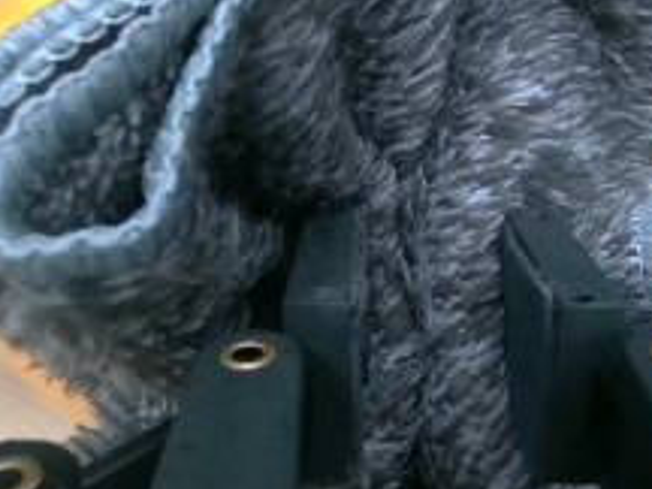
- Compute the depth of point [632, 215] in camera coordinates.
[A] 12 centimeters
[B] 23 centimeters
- [A]
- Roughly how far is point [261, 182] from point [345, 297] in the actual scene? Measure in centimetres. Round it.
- 2 centimeters
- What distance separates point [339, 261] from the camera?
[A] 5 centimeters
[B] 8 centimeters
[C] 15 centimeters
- [B]
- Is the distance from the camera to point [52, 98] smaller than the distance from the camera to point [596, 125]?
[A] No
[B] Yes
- [B]
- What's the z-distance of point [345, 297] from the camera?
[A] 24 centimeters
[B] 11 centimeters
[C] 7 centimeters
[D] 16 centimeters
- [C]
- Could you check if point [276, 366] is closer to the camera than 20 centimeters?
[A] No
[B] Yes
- [B]
